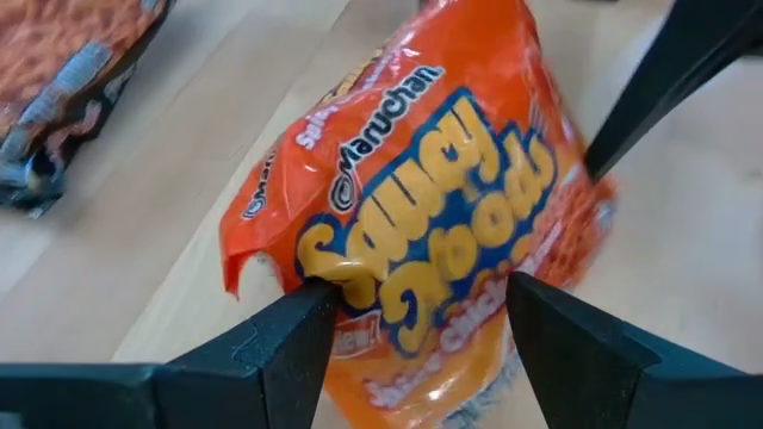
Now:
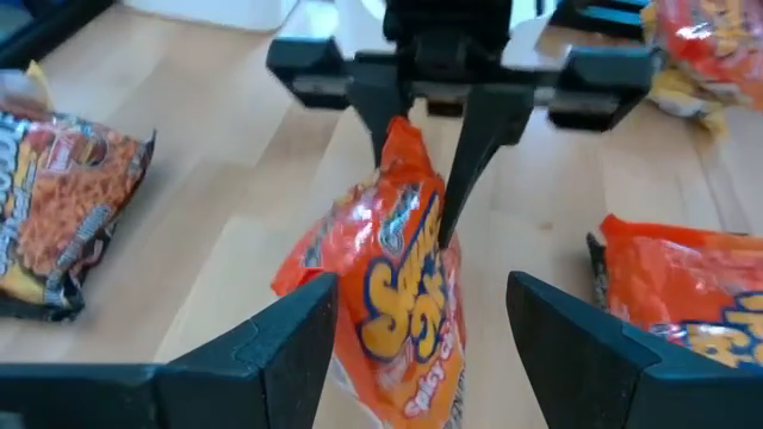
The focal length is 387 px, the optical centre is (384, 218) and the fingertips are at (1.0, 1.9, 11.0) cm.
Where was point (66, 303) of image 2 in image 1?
[34, 184]
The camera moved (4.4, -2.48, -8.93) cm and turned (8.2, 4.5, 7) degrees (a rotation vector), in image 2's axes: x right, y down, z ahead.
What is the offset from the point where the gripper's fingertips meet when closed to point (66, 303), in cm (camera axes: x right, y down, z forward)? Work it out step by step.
Match in image 1: (34, 184)
Lens distortion: small
Without the rotation = (34, 184) rotated by (-8.2, -4.5, -7) degrees = (-26, 287)
Disparity in x = -26 - 66 = -92 px
Pixels from centre = -26 - 384 = -410 px
Depth = (focal length · move right - pixels from centre · move ahead) / disparity = (387 · 4.4 - (-410) · (-8.93)) / (-92) = (1702.8 - 3661.3) / (-92) = -1958.5 / (-92) = 21.3 cm
Right of the camera ≈ -17.8 cm
Down from the camera ≈ 4.7 cm
From the fingertips = (right, down, depth) - fingertips = (-17.8, 4.7, 21.3) - (1.0, 1.9, 11.0) = (-18.8, 2.8, 10.3) cm
Is that point where the fingertips would close? no
